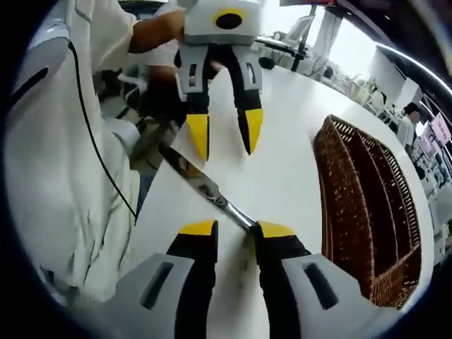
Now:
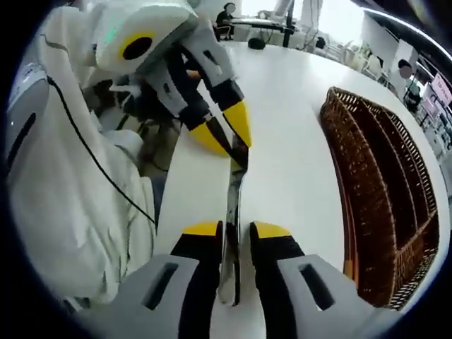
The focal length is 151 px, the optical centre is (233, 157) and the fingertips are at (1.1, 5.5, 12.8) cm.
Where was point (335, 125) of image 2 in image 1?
[327, 151]
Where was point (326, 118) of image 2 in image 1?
[320, 143]
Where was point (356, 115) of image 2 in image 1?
[349, 145]
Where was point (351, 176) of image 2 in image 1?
[335, 201]
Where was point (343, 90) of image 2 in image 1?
[340, 119]
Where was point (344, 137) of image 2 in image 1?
[334, 163]
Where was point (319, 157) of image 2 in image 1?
[307, 178]
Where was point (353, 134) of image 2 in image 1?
[343, 161]
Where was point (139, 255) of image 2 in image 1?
[114, 243]
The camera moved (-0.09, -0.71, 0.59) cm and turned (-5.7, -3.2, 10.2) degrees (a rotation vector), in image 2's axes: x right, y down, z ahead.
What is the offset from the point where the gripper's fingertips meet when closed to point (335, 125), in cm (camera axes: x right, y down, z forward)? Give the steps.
Same point in image 1: (327, 151)
Lens distortion: too large to triangulate
Depth by eye ≈ 17.2 cm
Right of the camera ≈ 14.3 cm
Down from the camera ≈ -4.5 cm
From the fingertips = (right, down, depth) - fingertips = (14.3, -4.5, 17.2) - (1.1, 5.5, 12.8) = (13.2, -10.0, 4.4) cm
Between the fingers? no
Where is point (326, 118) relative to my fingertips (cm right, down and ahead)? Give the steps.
Same point in image 1: (320, 143)
Lens distortion: too large to triangulate
Depth by eye ≈ 19.5 cm
Right of the camera ≈ 14.4 cm
Down from the camera ≈ -6.1 cm
From the fingertips = (right, down, depth) - fingertips = (14.4, -6.1, 19.5) - (1.1, 5.5, 12.8) = (13.3, -11.6, 6.7) cm
Between the fingers? no
